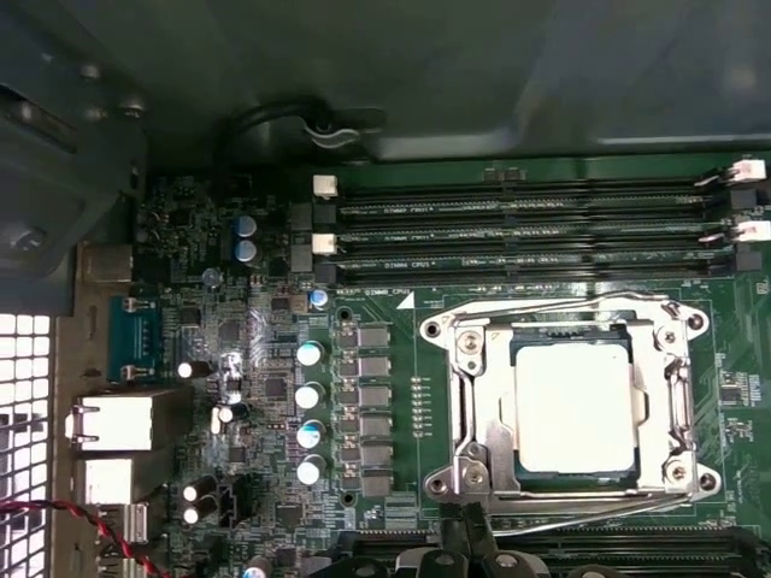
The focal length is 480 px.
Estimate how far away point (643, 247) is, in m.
0.172
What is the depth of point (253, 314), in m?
0.177
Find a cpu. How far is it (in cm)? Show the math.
Location: (576, 405)
Edges: (571, 342), (577, 473)
Size in pixels = √((577 − 571)² + (473 − 342)²) = 131 px
Actual size ≈ 4.4 cm
Depth = focal length × actual size / size in pixels = 480 × 4.4 / 131 = 16.1 cm
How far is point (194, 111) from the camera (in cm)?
13.9
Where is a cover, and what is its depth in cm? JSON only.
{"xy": [476, 397], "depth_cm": 16.6}
